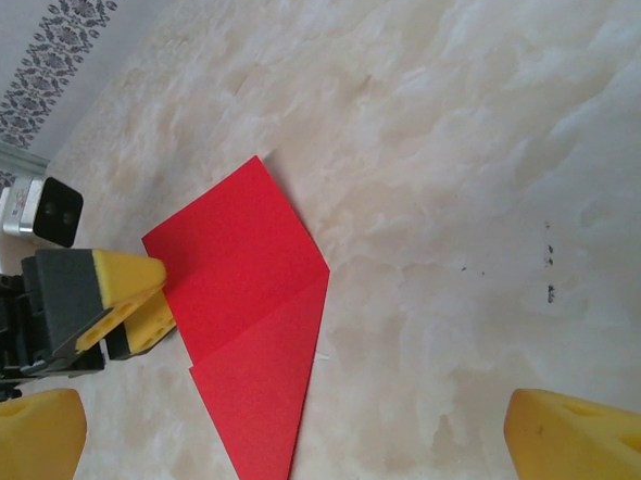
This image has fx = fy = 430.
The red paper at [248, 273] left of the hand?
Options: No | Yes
Yes
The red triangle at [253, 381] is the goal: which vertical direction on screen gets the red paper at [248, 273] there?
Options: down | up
down
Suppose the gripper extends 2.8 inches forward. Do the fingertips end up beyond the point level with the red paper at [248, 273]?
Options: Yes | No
No
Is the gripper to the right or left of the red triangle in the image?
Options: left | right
right
